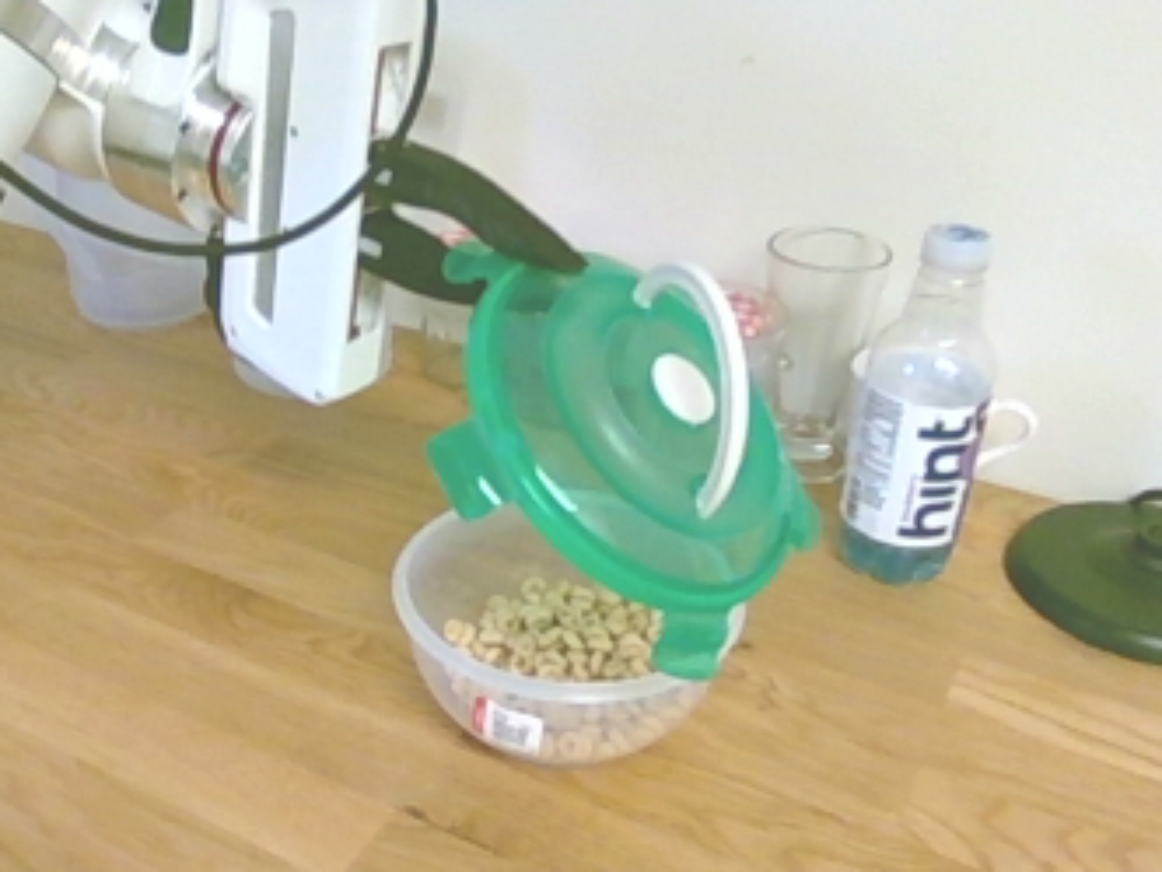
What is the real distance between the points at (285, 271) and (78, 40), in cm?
13.4
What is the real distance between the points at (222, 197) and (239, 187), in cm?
1.0
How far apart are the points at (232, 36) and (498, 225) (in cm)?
14.2
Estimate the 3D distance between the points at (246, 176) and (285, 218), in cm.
2.7
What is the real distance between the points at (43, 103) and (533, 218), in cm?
22.1
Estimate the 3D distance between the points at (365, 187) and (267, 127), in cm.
5.4
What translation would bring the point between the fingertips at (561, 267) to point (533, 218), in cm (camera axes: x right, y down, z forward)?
-1.1, -2.1, 0.7
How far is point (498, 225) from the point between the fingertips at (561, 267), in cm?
3.0
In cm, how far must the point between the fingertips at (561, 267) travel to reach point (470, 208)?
4.4
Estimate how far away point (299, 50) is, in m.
0.568
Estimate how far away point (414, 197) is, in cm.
56.8
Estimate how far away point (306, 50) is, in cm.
56.5
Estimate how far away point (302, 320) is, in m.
0.624
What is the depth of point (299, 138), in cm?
58.5
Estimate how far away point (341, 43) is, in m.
0.553
